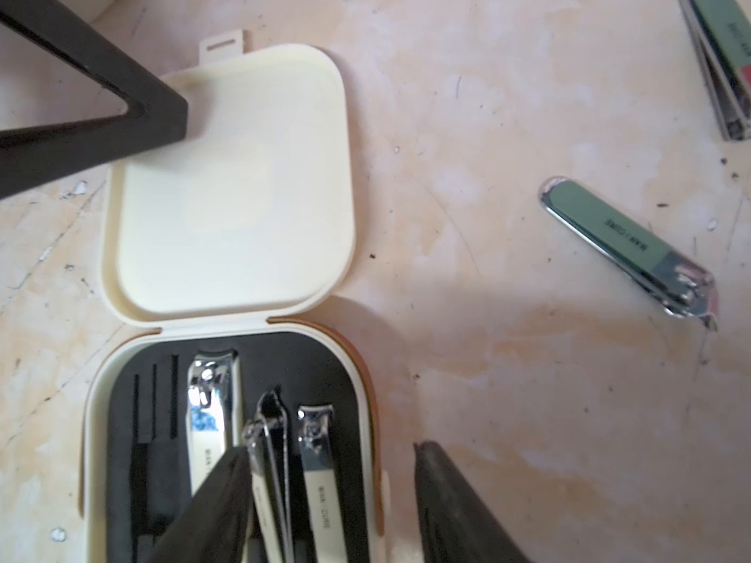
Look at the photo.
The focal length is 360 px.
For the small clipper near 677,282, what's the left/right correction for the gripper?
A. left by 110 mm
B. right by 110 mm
B
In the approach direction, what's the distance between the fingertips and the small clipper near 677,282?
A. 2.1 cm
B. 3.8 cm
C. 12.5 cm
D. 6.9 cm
B
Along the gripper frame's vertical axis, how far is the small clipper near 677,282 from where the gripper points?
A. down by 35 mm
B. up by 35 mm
B
